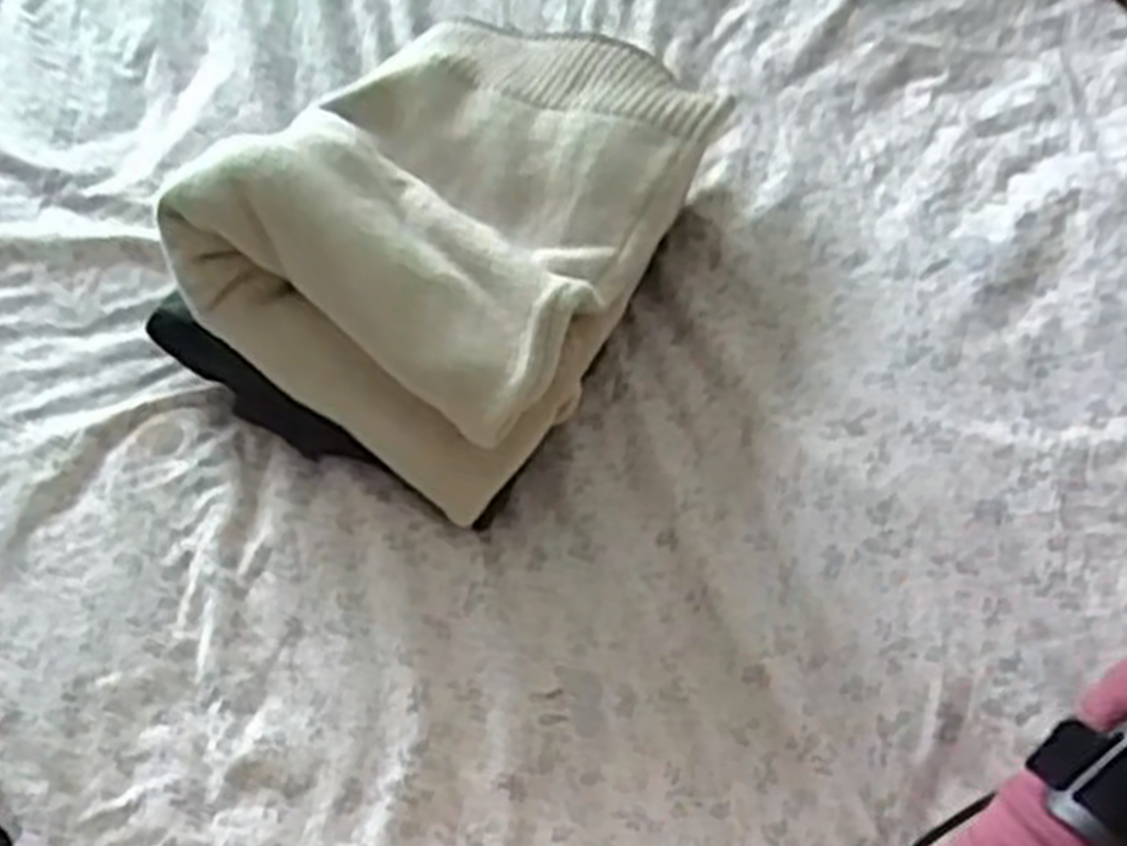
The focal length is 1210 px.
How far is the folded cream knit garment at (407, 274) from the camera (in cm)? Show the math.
Endpoints: (631, 46), (339, 432)
Real span ≈ 27.9 cm
Span in the image = √((631 − 339)² + (432 − 46)²) = 484 px
Distance = focal length × real span / span in the image = 1210 × 27.9 / 484 = 69.8 cm
